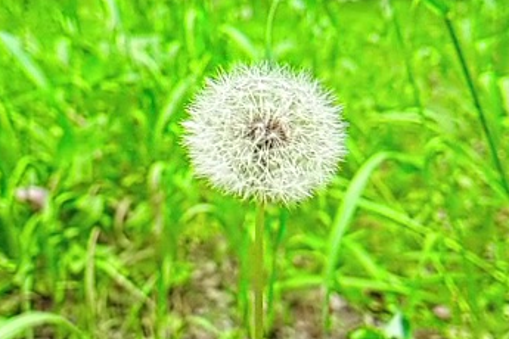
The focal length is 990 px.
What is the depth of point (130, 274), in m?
0.517
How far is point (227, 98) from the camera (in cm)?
31.1
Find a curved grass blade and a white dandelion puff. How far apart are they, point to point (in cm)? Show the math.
Curved grass blade: at (348, 217), depth ~ 35.4 cm
White dandelion puff: at (264, 134), depth ~ 30.3 cm
Gap across the image ~ 4.2 cm
Depth gap = 35.4 - 30.3 = 5.1 cm
Total distance = sqrt(gap across the image**2 + depth gap**2) = sqrt(4.2**2 + 5.1**2) = 6.6 cm
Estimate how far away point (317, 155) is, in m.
0.304
